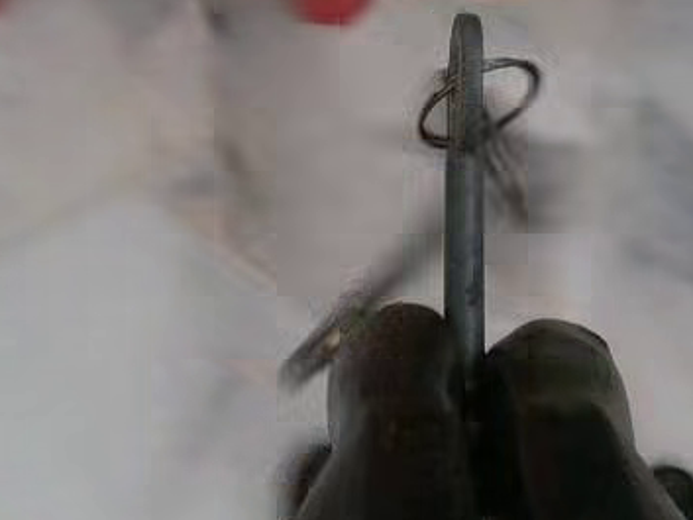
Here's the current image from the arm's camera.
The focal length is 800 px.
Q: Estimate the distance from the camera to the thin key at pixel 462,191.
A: 10.3 cm
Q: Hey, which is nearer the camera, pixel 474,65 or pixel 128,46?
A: Pixel 474,65
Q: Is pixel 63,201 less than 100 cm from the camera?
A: Yes
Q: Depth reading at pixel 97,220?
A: 62.6 cm
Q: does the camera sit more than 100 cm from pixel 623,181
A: No
